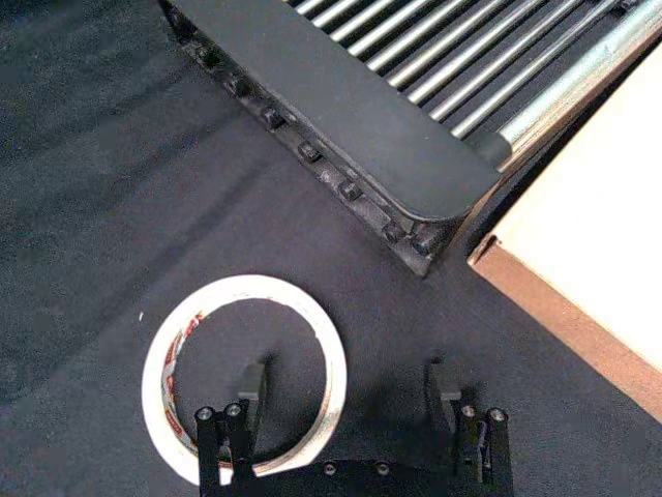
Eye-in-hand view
range the point at (633, 356) to the white tape @ (310, 314): 13 cm.
the white tape @ (310, 314) camera distance: 19 cm.
depth to the point at (134, 194): 23 cm.
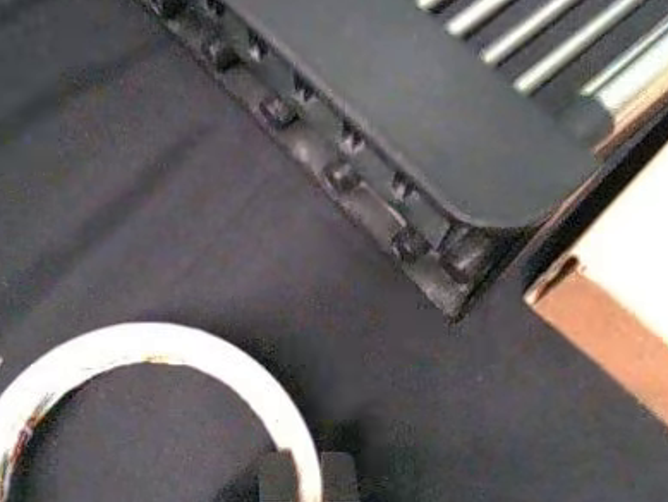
range the point at (224, 131) to the point at (457, 169): 12 cm.
the point at (196, 485) camera distance: 19 cm.
depth to the point at (224, 131): 24 cm.
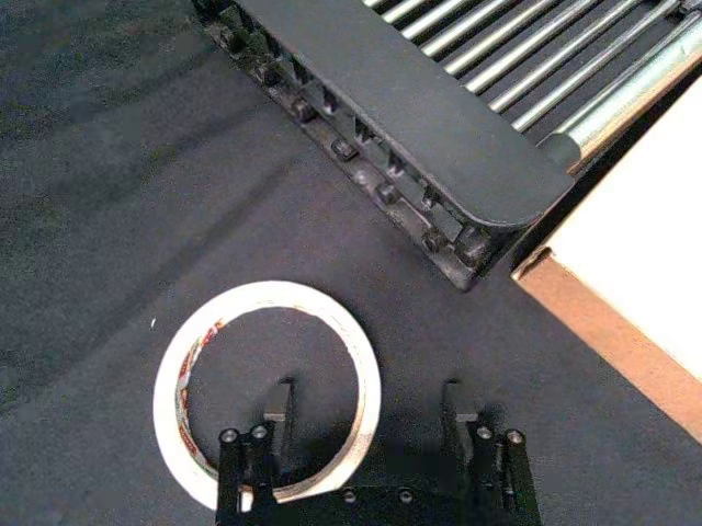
range the roll @ (265, 390) to the point at (582, 189): 18 cm.
the point at (607, 29) camera distance: 24 cm.
depth to the roll @ (265, 390): 19 cm.
